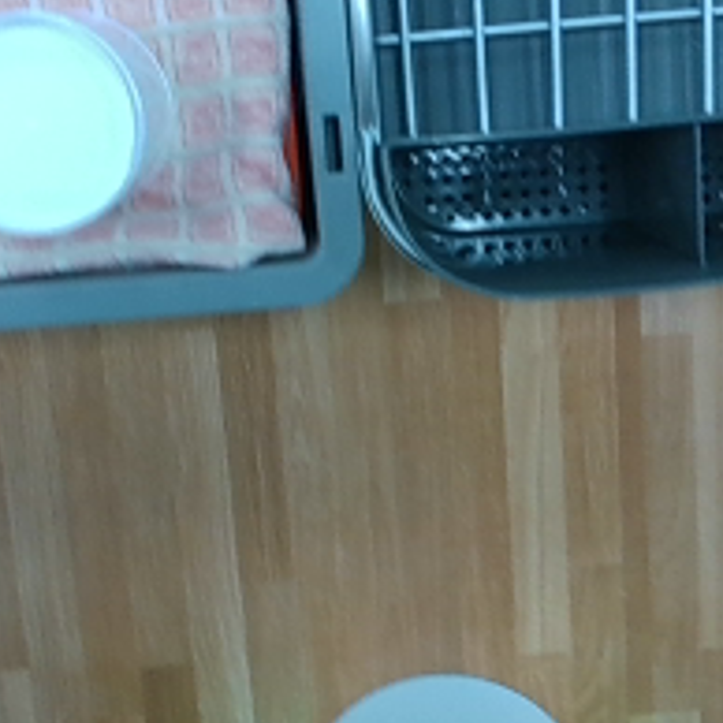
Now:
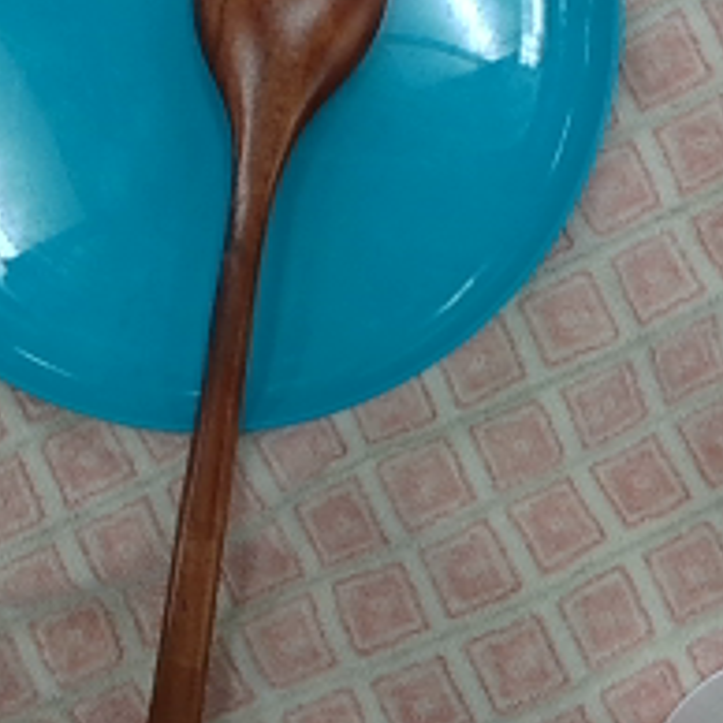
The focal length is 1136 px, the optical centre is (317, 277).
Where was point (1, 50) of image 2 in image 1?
out of view
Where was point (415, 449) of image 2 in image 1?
out of view
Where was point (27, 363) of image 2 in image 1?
out of view
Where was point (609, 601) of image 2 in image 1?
out of view
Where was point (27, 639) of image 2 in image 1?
out of view
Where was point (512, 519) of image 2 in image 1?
out of view
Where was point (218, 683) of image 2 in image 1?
out of view
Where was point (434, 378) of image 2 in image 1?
out of view
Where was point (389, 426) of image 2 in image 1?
out of view
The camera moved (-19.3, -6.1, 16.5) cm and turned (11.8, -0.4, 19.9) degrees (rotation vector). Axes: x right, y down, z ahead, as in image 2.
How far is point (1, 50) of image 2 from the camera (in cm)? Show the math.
Match in image 1: out of view, so can't triangulate
Depth by eye ≈ 24.6 cm
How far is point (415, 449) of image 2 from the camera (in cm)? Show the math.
Match in image 1: out of view, so can't triangulate
Depth by eye ≈ 25.6 cm
